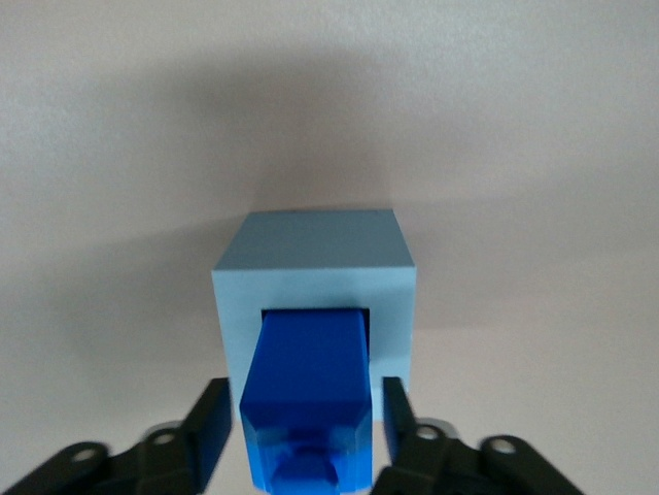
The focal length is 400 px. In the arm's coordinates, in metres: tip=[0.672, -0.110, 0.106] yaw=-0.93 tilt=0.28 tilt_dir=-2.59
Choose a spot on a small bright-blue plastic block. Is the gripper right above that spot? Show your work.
Small bright-blue plastic block: pixel (305, 404)
Going straight down, the gripper lands at: (309, 384)
Offset right in the image: about 0.001 m
Offset up in the image: about 0.013 m (measured in the arm's xy plane; from this camera angle, the point appears below the landing spot)
Image right, in the arm's axes = (cos(yaw), sin(yaw)) = (cos(-0.93), sin(-0.93)) = (0.598, -0.802)
Image up, in the arm's axes = (-sin(yaw), cos(yaw)) = (0.802, 0.598)
Move = offset right * image right + offset up * image up = 0.001 * (0.598, -0.802) + 0.013 * (0.802, 0.598) = (0.011, 0.007) m
Target = tip + move = (0.672, -0.110) + (0.011, 0.007) = (0.683, -0.103) m
Length of the move = sqrt(0.011^2 + 0.007^2) = 0.013 m
Lined up (within 0.02 m)? 0.013 < 0.02, so yes
